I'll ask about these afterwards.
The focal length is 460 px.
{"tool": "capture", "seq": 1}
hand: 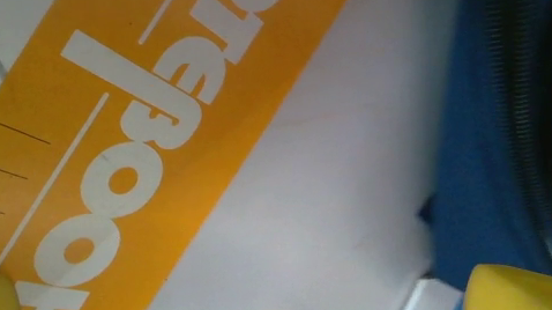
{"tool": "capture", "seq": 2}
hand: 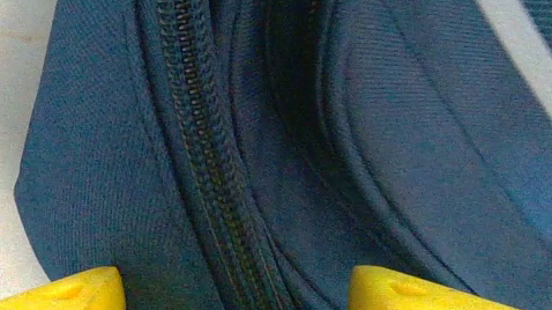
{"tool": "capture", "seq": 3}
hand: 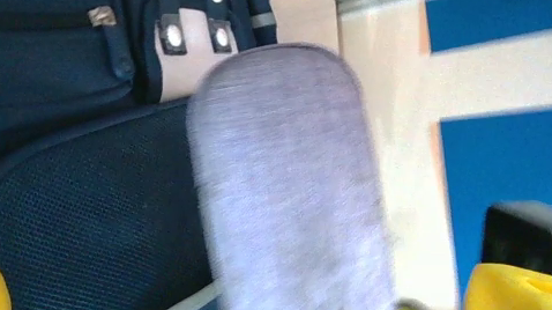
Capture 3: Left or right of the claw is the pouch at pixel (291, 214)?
Right.
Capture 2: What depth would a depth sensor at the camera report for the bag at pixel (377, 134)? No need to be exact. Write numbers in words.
Six inches.
